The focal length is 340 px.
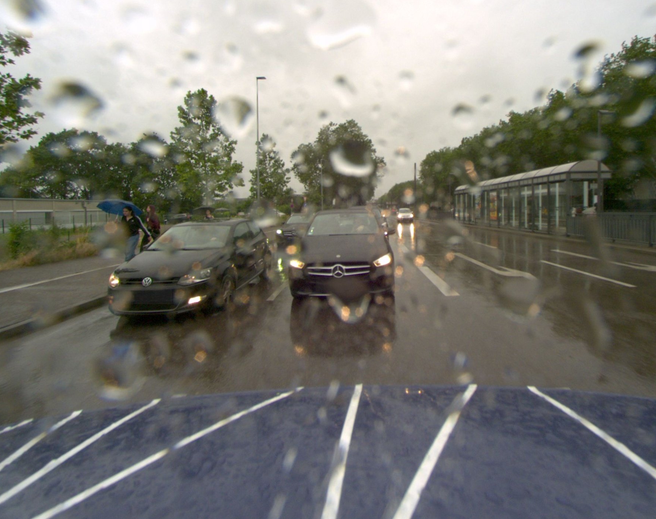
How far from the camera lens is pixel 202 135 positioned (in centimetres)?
2012

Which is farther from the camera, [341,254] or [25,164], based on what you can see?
[25,164]

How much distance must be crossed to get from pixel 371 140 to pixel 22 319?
63.7m

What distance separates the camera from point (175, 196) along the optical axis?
57586mm

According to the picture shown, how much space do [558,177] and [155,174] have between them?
194 feet

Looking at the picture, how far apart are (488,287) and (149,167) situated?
213 ft

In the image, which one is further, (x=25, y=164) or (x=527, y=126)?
(x=527, y=126)

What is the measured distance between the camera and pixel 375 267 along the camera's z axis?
5317 mm

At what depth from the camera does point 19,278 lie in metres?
8.71

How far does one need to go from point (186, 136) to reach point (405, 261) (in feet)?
51.2

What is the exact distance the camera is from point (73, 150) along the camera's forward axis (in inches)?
2349

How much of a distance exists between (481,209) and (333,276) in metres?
20.4

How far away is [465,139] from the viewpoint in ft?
209

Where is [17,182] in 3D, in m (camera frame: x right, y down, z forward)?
(-51.77, -13.26, 60.99)

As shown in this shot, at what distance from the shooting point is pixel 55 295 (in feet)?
23.6

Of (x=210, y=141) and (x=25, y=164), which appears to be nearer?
(x=25, y=164)

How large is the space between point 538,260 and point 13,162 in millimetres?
15169

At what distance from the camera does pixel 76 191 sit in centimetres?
7252

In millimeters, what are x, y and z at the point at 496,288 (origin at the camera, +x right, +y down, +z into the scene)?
(3374, 563, 6534)

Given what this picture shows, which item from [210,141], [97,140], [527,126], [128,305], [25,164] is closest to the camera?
[128,305]

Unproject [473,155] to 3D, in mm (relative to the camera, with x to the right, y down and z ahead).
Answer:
(30449, -21468, 65537)

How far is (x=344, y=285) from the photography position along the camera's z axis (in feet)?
16.6

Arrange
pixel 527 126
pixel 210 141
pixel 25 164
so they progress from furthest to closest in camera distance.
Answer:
pixel 527 126 → pixel 210 141 → pixel 25 164
